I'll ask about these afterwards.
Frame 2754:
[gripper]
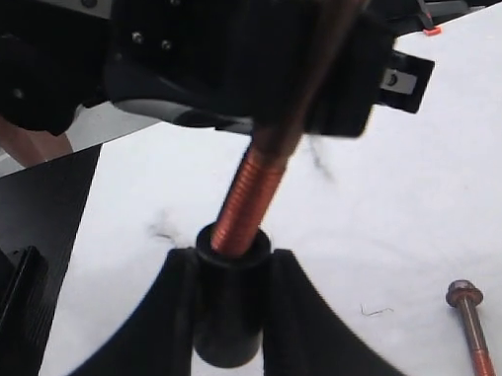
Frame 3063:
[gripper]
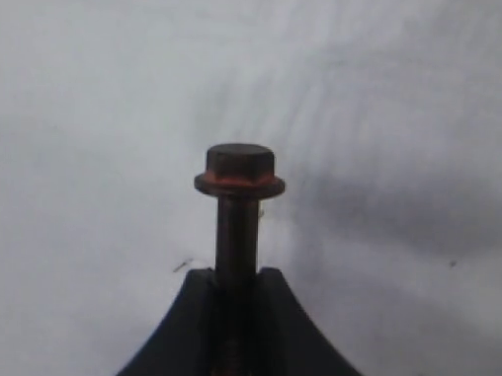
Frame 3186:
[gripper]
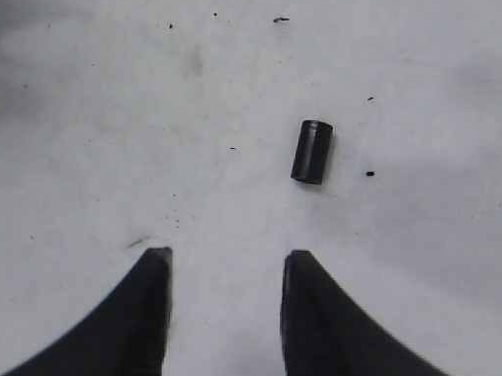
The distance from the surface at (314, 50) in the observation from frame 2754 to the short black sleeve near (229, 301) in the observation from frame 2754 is 57 mm.
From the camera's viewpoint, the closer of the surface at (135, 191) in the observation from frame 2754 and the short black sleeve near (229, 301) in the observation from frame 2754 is the short black sleeve near (229, 301) in the observation from frame 2754.
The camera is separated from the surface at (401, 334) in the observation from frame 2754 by 306 mm.
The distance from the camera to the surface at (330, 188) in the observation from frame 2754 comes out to 438 mm.
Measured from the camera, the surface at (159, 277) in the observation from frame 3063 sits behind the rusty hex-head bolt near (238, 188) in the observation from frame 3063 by 77 mm.
